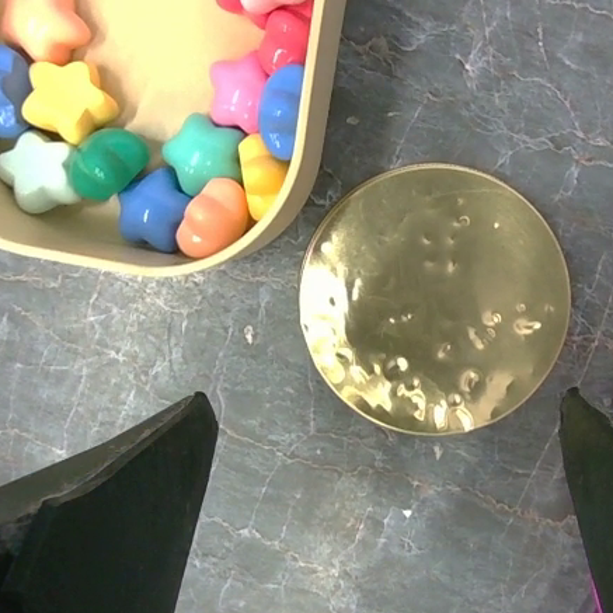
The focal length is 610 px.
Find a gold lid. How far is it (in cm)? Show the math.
Location: (434, 274)
Edge pixels: (299, 299), (570, 299)
Apparent size = 570 - 299 = 271 px
Physical size ≈ 8.1 cm
Distance from the camera = focal length * physical size / apparent size = 610 * 8.1 / 271 = 18.2 cm
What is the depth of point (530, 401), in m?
0.199
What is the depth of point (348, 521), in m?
0.207
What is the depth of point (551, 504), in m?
0.205
